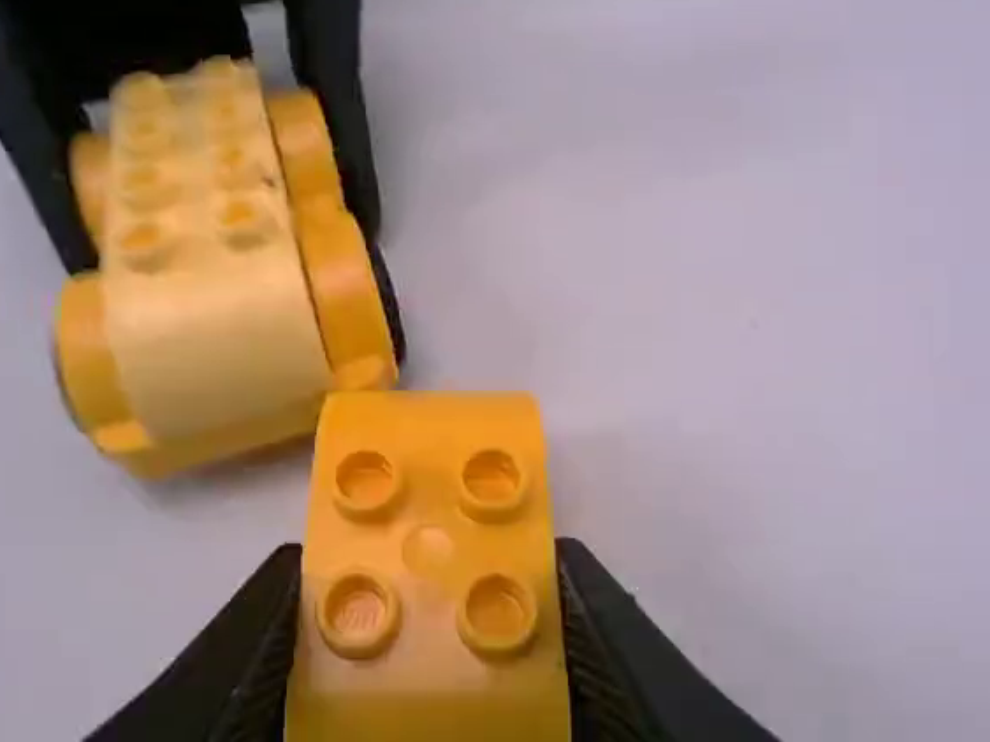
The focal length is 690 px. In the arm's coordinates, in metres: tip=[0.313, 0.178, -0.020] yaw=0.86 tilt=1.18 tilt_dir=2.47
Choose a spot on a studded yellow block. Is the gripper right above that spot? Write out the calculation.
Studded yellow block: pixel (429, 614)
Where the gripper would land: (434, 580)
Offset right in the picture: about 0.000 m
Offset up in the picture: about -0.006 m
Picture right, in the arm's axes = (cos(yaw), sin(yaw)) = (cos(0.86), sin(0.86)) = (0.652, 0.758)
Picture up, in the arm's axes = (-sin(yaw), cos(yaw)) = (-0.758, 0.652)
Move = offset right * picture right + offset up * picture up = 0.000 * (0.652, 0.758) + (-0.006) * (-0.758, 0.652) = (0.005, -0.004) m
Target = tip + move = (0.313, 0.178) + (0.005, -0.004) = (0.318, 0.174) m
Distance to move = sqrt(0.005^2 + (-0.004)^2) = 0.006 m
Lined up (within 0.02 m)? 0.006 < 0.02, so yes
